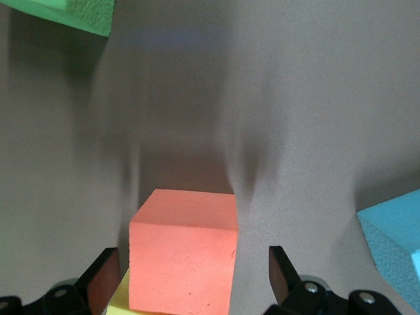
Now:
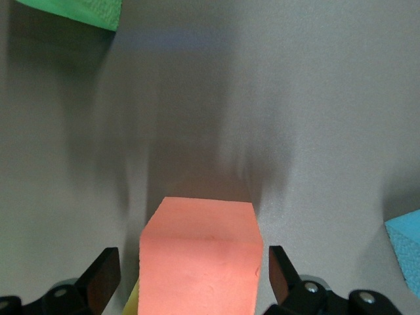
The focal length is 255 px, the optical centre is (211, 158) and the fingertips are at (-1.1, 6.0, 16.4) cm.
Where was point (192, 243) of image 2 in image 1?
[176, 228]
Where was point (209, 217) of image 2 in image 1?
[193, 207]
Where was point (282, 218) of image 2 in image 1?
[263, 208]
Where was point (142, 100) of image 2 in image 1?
[134, 99]
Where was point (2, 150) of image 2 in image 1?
[9, 146]
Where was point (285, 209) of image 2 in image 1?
[265, 200]
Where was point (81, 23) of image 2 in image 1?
[76, 30]
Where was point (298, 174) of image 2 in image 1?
[277, 168]
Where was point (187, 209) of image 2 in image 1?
[174, 200]
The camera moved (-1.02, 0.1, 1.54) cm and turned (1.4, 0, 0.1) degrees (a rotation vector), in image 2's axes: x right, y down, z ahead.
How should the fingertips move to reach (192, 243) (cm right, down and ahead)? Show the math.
Match in image 1: (176, 228)
Lens distortion: small
With the camera's turn undone = (176, 228) rotated by (-1.4, 0, -0.1) degrees = (176, 235)
Shift in x = 176 − 192 = -16 px
Pixels from centre = 176 − 211 = -35 px
Depth = (focal length × move right − pixels from centre × move ahead) ÷ shift = (255 × (-1.02) − (-35) × 1.54) ÷ (-16) = (-260.1 − (-53.9)) ÷ (-16) = -206.2 ÷ (-16) = 12.9 cm
Right of the camera = (x − centre x) × depth ÷ focal length = (192 − 211) × 12.9 ÷ 255 = -1.0 cm
Down from the camera = (y − centre y) × depth ÷ focal length = (243 − 158) × 12.9 ÷ 255 = 4.3 cm
Offset = (right, down, depth) − fingertips = (-1.0, 4.3, 12.9) − (-1.1, 6.0, 16.4) = (0.1, -1.7, -3.5) cm
Is that point where the fingertips would close? no
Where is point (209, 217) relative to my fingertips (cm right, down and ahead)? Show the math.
Match in image 1: (193, 207)
Lens distortion: small
With the camera's turn undone = (193, 207) rotated by (-1.4, 0, -0.1) degrees = (193, 214)
Shift in x = 193 − 209 = -16 px
Pixels from centre = 193 − 211 = -18 px
Depth = (focal length × move right − pixels from centre × move ahead) ÷ shift = (255 × (-1.02) − (-18) × 1.54) ÷ (-16) = (-260.1 − (-27.72)) ÷ (-16) = -232.38 ÷ (-16) = 14.5 cm
Right of the camera = (x − centre x) × depth ÷ focal length = (209 − 211) × 14.5 ÷ 255 = -0.1 cm
Down from the camera = (y − centre y) × depth ÷ focal length = (217 − 158) × 14.5 ÷ 255 = 3.4 cm
Offset = (right, down, depth) − fingertips = (-0.1, 3.4, 14.5) − (-1.1, 6.0, 16.4) = (1.0, -2.6, -1.9) cm
Is that point where the fingertips would close? no
